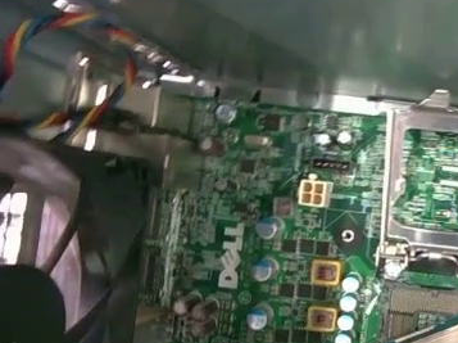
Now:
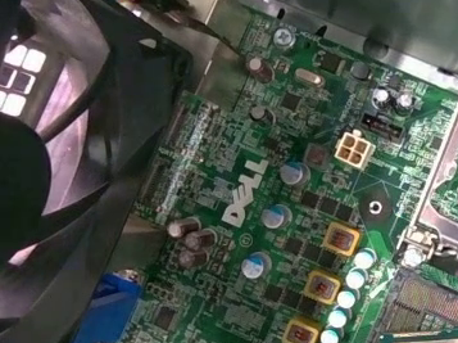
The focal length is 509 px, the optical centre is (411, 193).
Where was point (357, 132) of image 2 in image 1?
[312, 176]
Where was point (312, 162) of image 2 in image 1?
[282, 213]
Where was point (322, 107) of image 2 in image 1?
[277, 162]
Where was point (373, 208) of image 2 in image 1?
[346, 237]
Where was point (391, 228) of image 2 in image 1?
[367, 249]
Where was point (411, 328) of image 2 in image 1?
[409, 330]
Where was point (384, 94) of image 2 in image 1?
[325, 137]
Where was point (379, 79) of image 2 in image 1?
[318, 123]
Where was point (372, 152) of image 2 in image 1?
[331, 189]
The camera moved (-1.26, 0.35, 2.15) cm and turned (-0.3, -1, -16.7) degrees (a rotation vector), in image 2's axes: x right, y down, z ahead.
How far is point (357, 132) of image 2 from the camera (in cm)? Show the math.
Same point in image 1: (312, 176)
Lens distortion: small
With the camera's turn undone = (312, 176) rotated by (0.3, 1, 16.7) degrees = (330, 147)
Disparity in x = 330 - 357 = -27 px
Pixels from centre = 330 - 411 = -81 px
Depth = (focal length * move right - pixels from centre * move ahead) / disparity = (509 * (-1.26) - (-81) * 2.15) / (-27) = (-641.34 - (-174.15)) / (-27) = -467.19 / (-27) = 17.3 cm
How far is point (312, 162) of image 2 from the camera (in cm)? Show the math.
Same point in image 1: (282, 213)
Lens distortion: small
With the camera's turn undone = (282, 213) rotated by (0.3, 1, 16.7) degrees = (291, 174)
Disparity in x = 291 - 312 = -21 px
Pixels from centre = 291 - 411 = -120 px
Depth = (focal length * move right - pixels from centre * move ahead) / disparity = (509 * (-1.26) - (-120) * 2.15) / (-21) = (-641.34 - (-258)) / (-21) = -383.34 / (-21) = 18.3 cm
